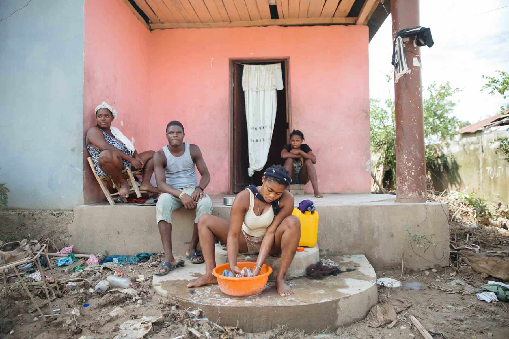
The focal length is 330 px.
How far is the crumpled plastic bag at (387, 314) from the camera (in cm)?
260.5
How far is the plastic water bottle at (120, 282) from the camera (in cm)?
295.5
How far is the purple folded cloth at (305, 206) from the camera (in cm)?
318.4
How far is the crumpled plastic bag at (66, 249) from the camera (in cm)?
377.9
